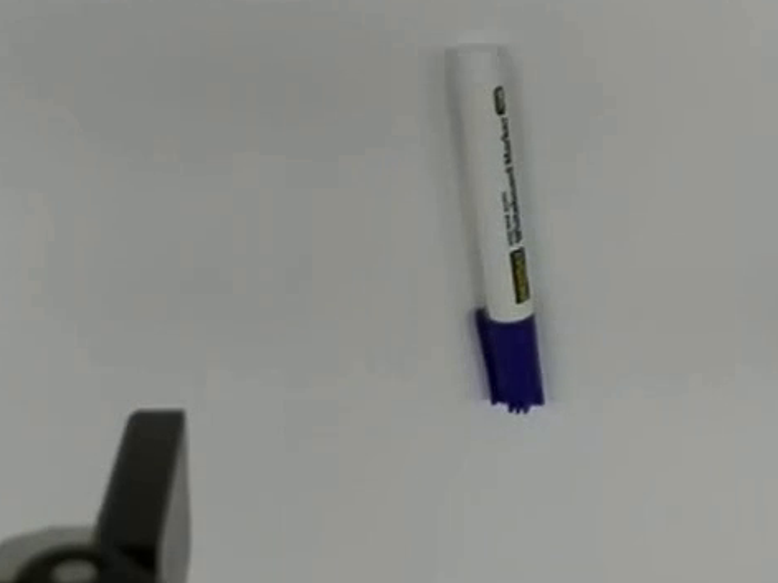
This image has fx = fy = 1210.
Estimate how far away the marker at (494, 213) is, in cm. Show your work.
Actual span ≈ 13.2 cm
Endpoints: (477, 45), (515, 409)
Apparent span = √((515 - 477)² + (409 - 45)²) = 366 px
Distance from the camera = focal length · actual span / apparent span = 1210 · 13.2 / 366 = 43.6 cm
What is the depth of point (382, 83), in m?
0.402
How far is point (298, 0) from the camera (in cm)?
39.1
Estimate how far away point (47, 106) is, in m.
0.409
